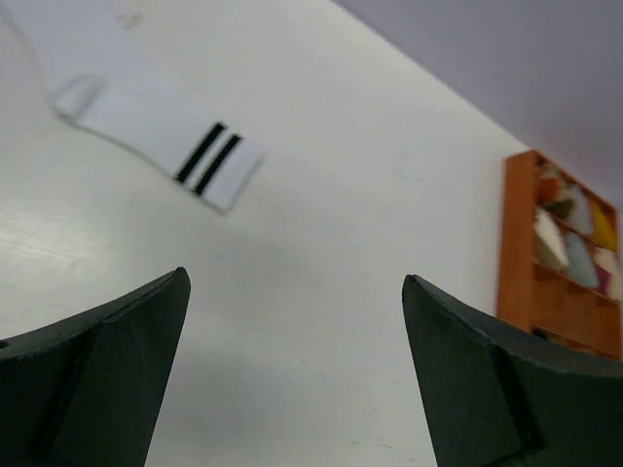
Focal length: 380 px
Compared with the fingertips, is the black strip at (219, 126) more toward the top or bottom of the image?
Top.
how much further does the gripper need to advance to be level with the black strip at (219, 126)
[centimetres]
22.7 centimeters.
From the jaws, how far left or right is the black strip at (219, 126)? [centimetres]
Left by 8.3 centimeters.
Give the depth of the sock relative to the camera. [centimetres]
31.5 centimeters.
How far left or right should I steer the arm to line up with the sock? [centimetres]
Left by 16.9 centimeters.
